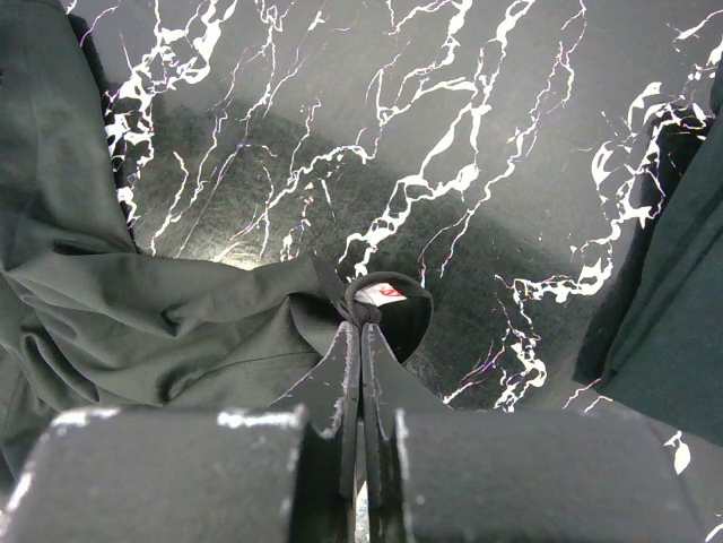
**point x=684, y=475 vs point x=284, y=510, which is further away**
Point x=684, y=475.

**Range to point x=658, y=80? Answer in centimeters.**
29.0 centimeters.

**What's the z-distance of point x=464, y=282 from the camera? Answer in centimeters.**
29.8 centimeters.

